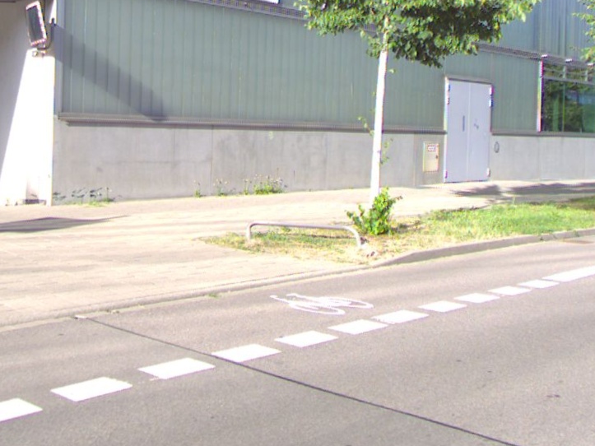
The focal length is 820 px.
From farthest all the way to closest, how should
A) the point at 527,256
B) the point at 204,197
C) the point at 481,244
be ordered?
1. the point at 204,197
2. the point at 481,244
3. the point at 527,256

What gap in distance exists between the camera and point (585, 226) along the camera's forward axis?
607 inches

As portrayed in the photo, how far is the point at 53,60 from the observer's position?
41.6 ft

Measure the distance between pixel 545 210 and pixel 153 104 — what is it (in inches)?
309

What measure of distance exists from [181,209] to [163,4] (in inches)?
151

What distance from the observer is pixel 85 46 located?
1319 cm

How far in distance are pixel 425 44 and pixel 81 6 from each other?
5.54m

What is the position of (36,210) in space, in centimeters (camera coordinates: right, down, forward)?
(-397, -15, 1213)

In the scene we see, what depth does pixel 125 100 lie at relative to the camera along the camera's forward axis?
46.2 feet

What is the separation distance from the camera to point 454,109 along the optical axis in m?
23.1

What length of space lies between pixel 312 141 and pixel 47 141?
6.88 meters

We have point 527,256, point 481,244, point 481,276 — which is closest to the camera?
point 481,276

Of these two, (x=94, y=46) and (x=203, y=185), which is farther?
(x=203, y=185)

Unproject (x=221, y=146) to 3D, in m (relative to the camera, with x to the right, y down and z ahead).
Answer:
(-1.46, -1.42, 15.99)

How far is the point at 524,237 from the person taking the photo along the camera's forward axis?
13650 millimetres

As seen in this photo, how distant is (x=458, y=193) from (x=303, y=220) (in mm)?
7076

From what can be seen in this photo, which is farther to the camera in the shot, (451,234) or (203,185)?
(203,185)

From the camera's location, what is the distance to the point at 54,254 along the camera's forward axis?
29.3 feet

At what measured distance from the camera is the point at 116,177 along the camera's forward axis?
1389 cm

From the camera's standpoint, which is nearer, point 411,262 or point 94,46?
point 411,262

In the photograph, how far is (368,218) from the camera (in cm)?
1262

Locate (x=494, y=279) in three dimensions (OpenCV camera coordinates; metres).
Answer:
(2.07, 0.57, 9.81)

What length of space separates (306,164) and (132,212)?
6.26m
